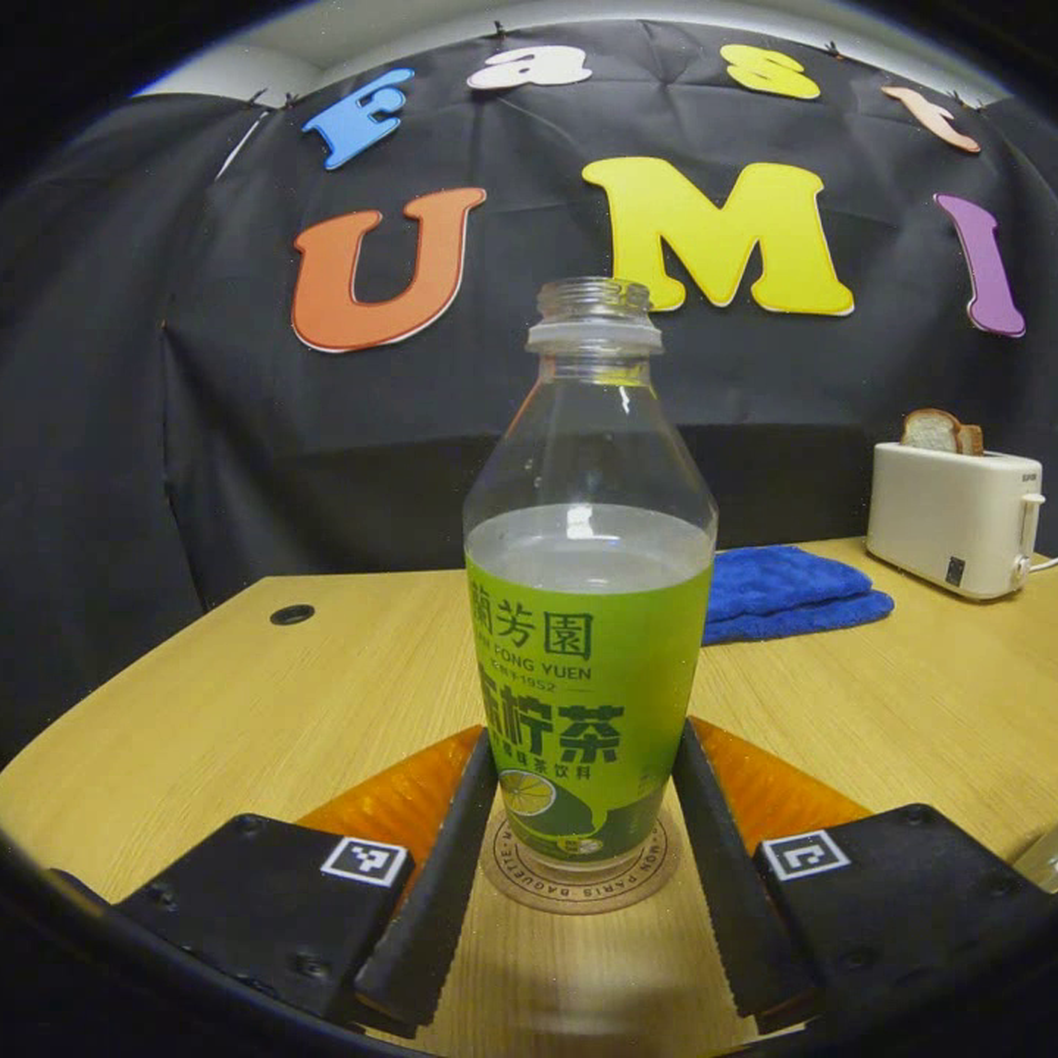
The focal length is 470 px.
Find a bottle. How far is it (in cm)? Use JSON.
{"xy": [588, 512], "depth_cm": 9.0}
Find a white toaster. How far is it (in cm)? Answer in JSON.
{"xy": [954, 509], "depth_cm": 34.2}
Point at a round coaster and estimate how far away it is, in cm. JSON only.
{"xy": [556, 891], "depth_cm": 12.4}
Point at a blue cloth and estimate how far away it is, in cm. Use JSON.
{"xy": [785, 592], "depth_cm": 35.5}
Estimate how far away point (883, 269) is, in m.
0.46
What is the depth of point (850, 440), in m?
0.51
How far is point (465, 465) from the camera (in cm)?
52.4
